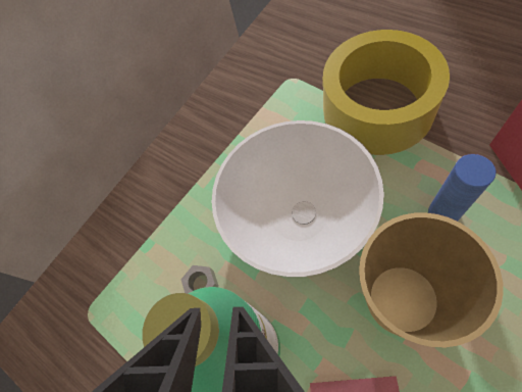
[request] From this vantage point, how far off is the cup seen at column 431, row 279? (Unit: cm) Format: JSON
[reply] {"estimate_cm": 28.1}
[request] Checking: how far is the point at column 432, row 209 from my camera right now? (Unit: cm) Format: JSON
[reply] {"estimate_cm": 30.1}
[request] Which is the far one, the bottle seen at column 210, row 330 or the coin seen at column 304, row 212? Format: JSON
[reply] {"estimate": "coin"}
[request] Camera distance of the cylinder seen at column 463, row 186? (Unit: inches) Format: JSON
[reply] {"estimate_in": 9.6}
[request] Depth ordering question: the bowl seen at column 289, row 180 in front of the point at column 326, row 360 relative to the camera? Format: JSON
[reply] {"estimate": false}
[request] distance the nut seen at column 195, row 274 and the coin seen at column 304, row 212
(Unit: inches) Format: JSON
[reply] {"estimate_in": 4.2}
